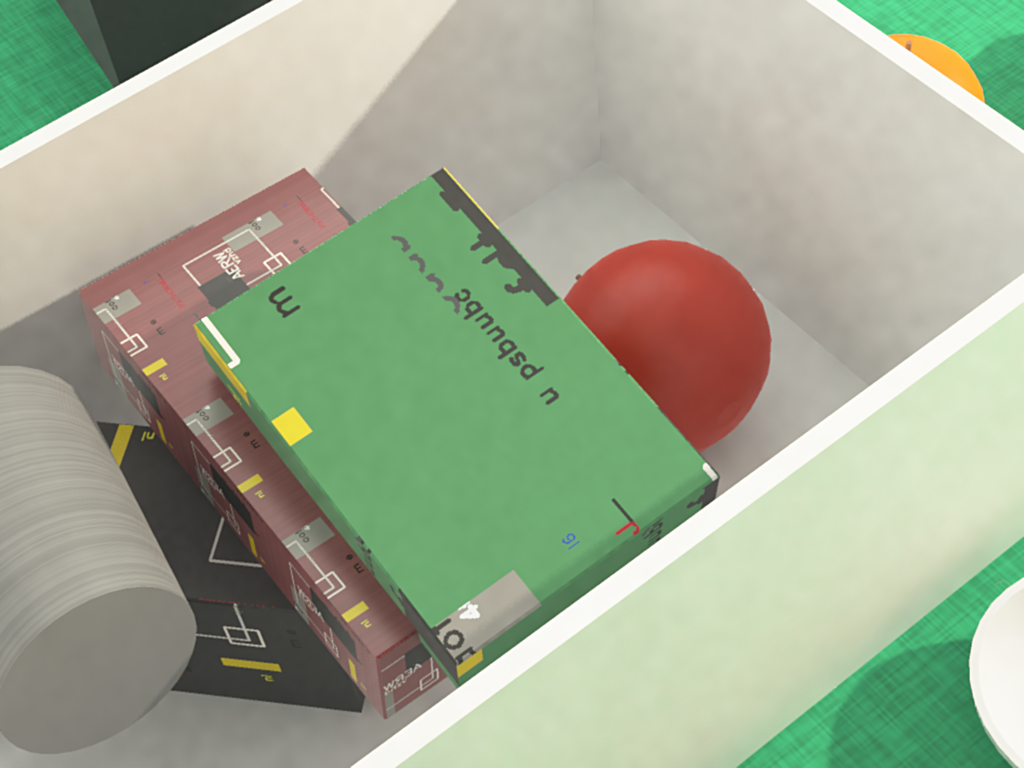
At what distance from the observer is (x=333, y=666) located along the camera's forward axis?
0.59 m

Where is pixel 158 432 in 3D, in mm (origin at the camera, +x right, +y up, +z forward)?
(-122, -17, 596)

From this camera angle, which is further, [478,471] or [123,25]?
[123,25]

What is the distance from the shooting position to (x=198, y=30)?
0.80 metres

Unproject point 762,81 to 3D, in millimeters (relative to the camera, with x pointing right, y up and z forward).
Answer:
(91, 110, 627)

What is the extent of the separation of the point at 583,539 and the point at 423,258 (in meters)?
0.11

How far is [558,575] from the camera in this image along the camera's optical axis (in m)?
0.50

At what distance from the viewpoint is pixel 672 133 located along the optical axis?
703 millimetres

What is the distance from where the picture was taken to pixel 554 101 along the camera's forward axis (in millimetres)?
723

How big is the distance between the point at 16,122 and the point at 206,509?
1.031 ft

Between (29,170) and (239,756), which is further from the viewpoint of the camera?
(239,756)

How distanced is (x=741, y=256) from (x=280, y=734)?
27.0 centimetres

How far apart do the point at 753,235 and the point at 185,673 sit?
281 mm

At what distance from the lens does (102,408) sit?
26.14 inches

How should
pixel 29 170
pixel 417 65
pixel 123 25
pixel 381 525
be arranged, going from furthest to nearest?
pixel 123 25, pixel 417 65, pixel 29 170, pixel 381 525

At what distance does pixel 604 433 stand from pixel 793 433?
0.584 feet

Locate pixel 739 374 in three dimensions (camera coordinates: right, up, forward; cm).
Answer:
(8.2, 0.3, 62.2)

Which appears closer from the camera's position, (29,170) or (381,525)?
(381,525)

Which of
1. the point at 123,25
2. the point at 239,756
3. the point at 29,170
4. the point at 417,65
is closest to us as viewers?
the point at 29,170

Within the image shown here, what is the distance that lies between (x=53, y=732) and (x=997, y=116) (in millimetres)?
342

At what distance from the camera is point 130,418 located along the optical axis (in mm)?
678

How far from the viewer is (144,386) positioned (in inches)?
22.62

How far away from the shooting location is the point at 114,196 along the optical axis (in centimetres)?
59.9
